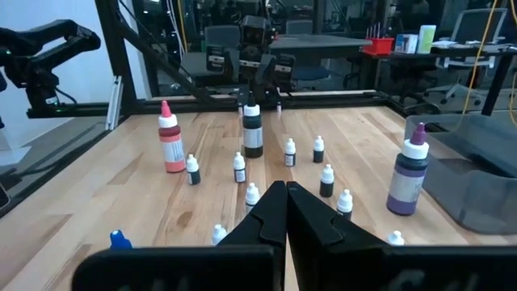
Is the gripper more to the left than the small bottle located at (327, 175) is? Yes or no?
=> Yes
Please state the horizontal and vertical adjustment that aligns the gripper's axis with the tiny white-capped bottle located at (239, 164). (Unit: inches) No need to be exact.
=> 2 in left, then 4 in down
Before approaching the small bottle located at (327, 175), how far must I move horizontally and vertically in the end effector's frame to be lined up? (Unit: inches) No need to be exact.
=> 3 in right, then 4 in down
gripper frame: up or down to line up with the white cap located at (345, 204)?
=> Down
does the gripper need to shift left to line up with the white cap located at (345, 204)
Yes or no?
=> No
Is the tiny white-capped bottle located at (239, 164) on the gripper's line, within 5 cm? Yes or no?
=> No
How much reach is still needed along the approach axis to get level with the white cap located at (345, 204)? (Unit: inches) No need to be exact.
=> Approximately 7 in
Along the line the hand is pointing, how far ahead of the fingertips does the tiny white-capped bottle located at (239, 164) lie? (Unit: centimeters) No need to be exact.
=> Approximately 27 cm
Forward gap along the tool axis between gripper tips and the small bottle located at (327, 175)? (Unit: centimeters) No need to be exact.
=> Approximately 23 cm
